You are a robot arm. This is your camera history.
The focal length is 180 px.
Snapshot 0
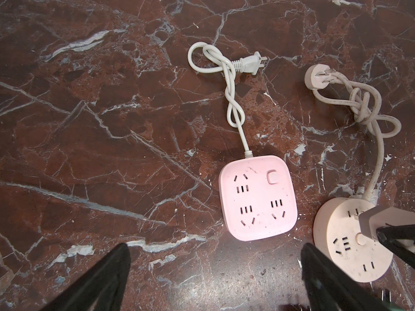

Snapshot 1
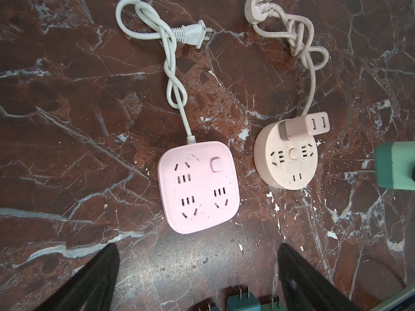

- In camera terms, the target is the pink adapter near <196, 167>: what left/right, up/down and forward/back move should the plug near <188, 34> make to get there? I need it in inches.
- right by 0.4 in, then down by 6.4 in, then back by 0.6 in
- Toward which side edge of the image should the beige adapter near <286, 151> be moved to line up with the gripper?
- left
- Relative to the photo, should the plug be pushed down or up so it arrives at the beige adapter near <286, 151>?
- down
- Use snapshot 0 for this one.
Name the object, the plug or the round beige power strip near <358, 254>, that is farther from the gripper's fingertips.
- the plug
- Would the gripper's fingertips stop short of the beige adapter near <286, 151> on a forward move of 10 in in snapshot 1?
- nope
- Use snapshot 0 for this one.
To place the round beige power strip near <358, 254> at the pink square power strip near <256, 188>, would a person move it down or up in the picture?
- up
